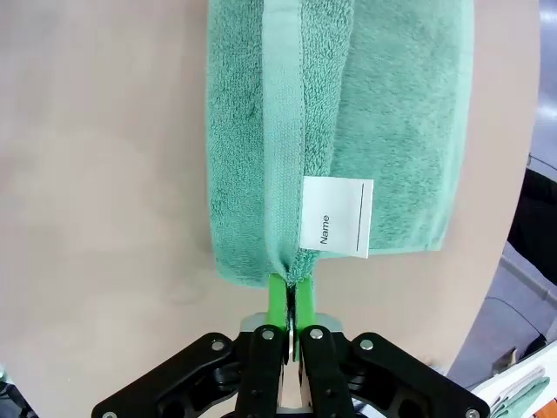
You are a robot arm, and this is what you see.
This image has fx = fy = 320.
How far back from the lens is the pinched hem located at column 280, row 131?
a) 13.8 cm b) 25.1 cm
a

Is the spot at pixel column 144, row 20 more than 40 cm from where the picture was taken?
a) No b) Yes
a

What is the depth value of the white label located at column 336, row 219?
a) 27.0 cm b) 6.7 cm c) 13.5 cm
c

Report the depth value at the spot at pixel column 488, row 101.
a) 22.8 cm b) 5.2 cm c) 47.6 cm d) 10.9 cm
a

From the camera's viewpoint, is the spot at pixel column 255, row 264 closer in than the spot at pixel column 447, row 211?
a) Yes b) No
a

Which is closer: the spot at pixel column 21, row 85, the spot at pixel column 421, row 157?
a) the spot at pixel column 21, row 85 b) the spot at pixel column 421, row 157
a

